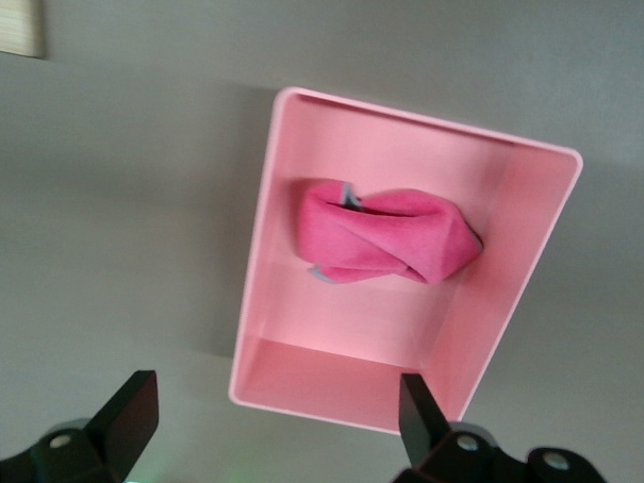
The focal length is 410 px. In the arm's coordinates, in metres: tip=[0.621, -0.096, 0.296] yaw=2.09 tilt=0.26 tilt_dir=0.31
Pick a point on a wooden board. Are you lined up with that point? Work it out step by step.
Wooden board: at (3, 2)
Spot straight below the gripper: (310, 198)
Error right in the image ≈ -0.279 m
Error up in the image ≈ 0.179 m
Image right, in the arm's axes = (cos(yaw), sin(yaw)) = (cos(2.09), sin(2.09)) = (-0.496, 0.868)
Image up, in the arm's axes = (-sin(yaw), cos(yaw)) = (-0.868, -0.496)
Move = error right * image right + error up * image up = -0.279 * (-0.496, 0.868) + 0.179 * (-0.868, -0.496) = (-0.017, -0.331) m
Goal = tip + move = (0.621, -0.096) + (-0.017, -0.331) = (0.604, -0.427) m
Length of the move = sqrt((-0.017)^2 + (-0.331)^2) = 0.331 m
Lined up (within 0.02 m)? 0.331 >= 0.02, so no
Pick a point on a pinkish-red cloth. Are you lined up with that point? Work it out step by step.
Pinkish-red cloth: at (408, 233)
Spot straight below the gripper: (310, 198)
Error right in the image ≈ 0.094 m
Error up in the image ≈ -0.031 m
Image right, in the arm's axes = (cos(yaw), sin(yaw)) = (cos(2.09), sin(2.09)) = (-0.496, 0.868)
Image up, in the arm's axes = (-sin(yaw), cos(yaw)) = (-0.868, -0.496)
Move = error right * image right + error up * image up = 0.094 * (-0.496, 0.868) + (-0.031) * (-0.868, -0.496) = (-0.020, 0.097) m
Goal = tip + move = (0.621, -0.096) + (-0.020, 0.097) = (0.601, 0.001) m
Length of the move = sqrt((-0.020)^2 + 0.097^2) = 0.099 m
Lined up (within 0.02 m)? 0.099 >= 0.02, so no
